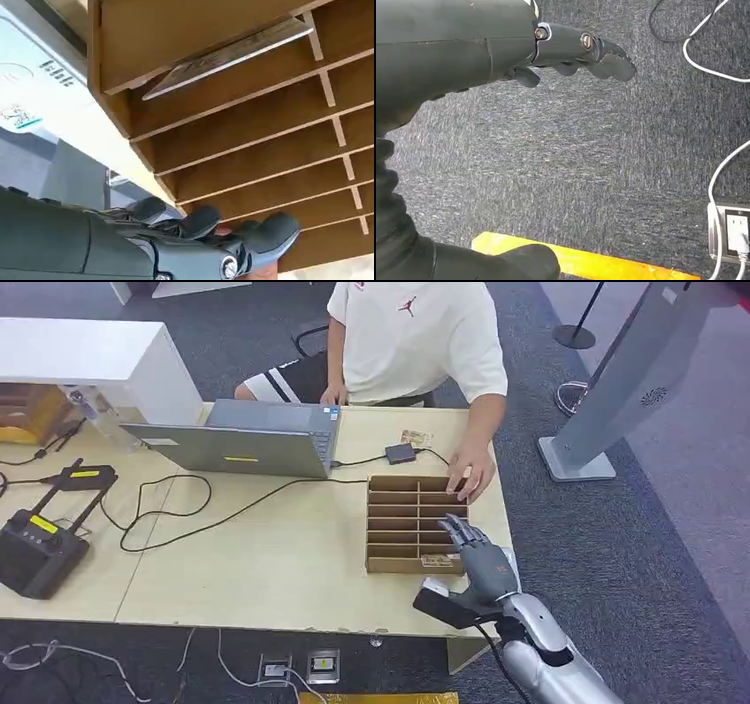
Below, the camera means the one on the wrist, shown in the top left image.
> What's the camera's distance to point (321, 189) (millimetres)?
203
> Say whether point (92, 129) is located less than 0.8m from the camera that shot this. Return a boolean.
True
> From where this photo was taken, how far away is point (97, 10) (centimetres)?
19.3
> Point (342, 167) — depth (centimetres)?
20.3
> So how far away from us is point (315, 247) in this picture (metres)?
0.236
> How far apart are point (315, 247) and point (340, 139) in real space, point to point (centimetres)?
9.2
